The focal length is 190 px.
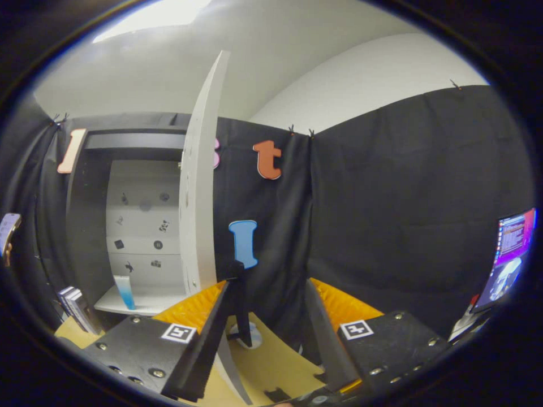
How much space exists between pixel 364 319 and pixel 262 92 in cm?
230.7

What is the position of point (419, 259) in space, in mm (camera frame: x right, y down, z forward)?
(616, 256, 546)

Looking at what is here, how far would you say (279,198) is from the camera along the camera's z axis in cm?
104.1

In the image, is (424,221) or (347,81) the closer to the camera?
(424,221)

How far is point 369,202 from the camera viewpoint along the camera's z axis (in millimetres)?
795

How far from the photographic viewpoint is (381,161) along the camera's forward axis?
746 millimetres

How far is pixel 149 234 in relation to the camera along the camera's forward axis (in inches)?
24.81

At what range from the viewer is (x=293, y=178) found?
42.33 inches

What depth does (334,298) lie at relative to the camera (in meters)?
0.11

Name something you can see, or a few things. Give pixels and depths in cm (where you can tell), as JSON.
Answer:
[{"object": "cabinet door", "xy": [201, 186]}, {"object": "cabinet shelf", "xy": [146, 304], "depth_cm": 42.5}, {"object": "blue-and-white bottle", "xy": [125, 291]}]

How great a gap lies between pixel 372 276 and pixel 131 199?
45.29 inches

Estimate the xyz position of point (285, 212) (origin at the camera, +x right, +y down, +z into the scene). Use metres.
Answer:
(0.080, 0.055, 1.019)

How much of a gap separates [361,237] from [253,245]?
1.829ft

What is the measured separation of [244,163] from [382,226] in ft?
2.57

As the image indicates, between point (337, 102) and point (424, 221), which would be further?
point (337, 102)

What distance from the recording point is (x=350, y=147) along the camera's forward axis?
0.90m

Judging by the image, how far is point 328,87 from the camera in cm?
116.3

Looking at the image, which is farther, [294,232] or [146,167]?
[294,232]
